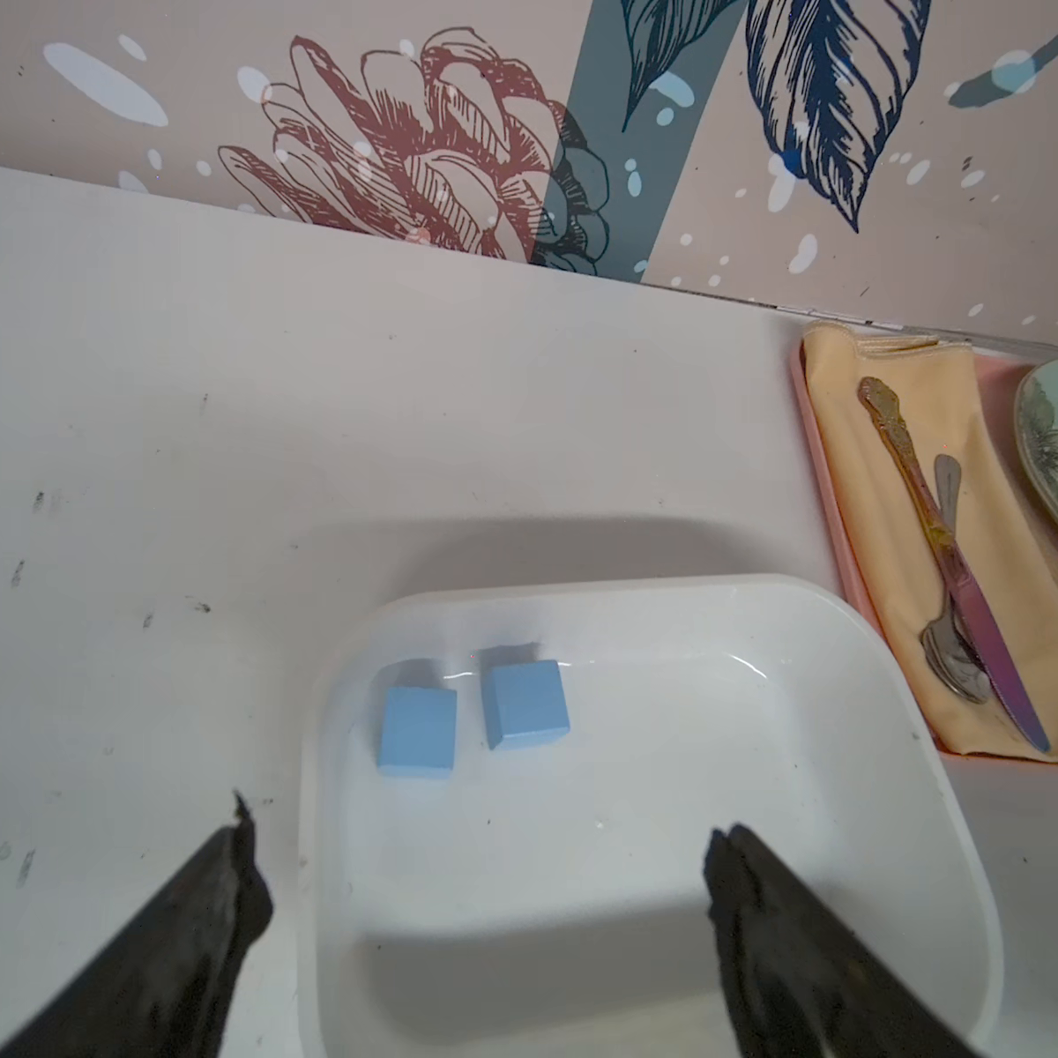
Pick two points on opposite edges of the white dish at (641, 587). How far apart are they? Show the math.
Physical size ≈ 24.7 cm
Edge pixels: (300, 816), (964, 816)
Size in the image = 964 - 300 = 664 px
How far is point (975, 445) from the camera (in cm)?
39.0
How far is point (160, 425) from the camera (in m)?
0.318
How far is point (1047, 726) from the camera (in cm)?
30.7
